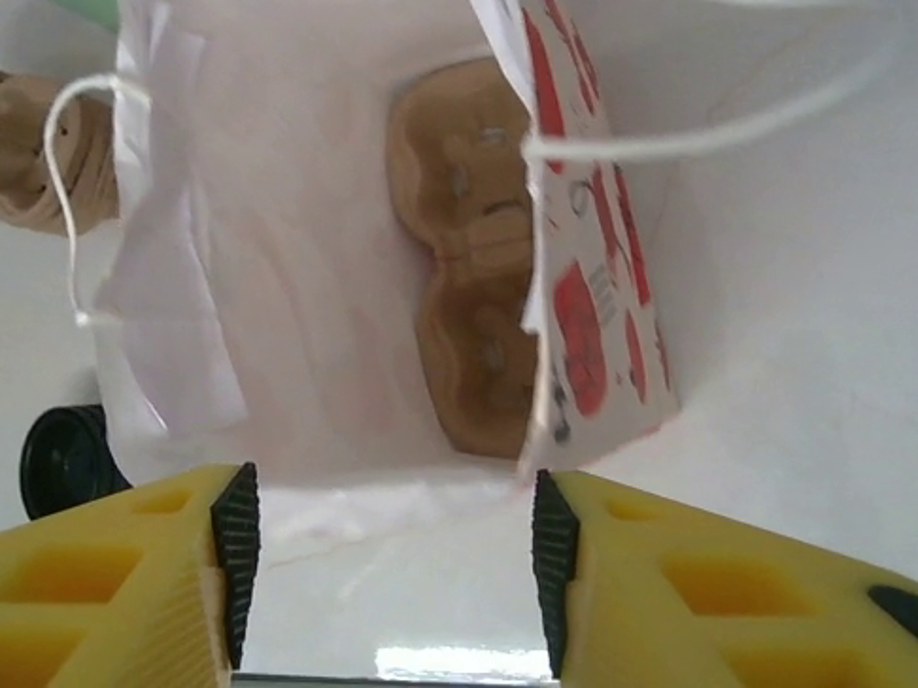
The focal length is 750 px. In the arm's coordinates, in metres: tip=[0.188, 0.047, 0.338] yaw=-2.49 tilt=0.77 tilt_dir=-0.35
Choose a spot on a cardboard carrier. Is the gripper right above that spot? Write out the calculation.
Cardboard carrier: at (475, 254)
Where the gripper would land: (569, 436)
Gap right in the image ≈ -0.097 m
Gap up in the image ≈ 0.072 m
Image right, in the arm's axes = (cos(yaw), sin(yaw)) = (cos(-2.49), sin(-2.49)) = (-0.795, -0.606)
Image up, in the arm's axes = (-sin(yaw), cos(yaw)) = (0.606, -0.795)
Move = gap right × image right + gap up × image up = -0.097 × (-0.795, -0.606) + 0.072 × (0.606, -0.795) = (0.121, 0.002) m
New position = tip + move = (0.188, 0.047) + (0.121, 0.002) = (0.309, 0.049) m
Length of the move = √(0.121² + 0.002²) = 0.121 m
Lined up (within 0.02 m)? 0.121 ≥ 0.02, so no
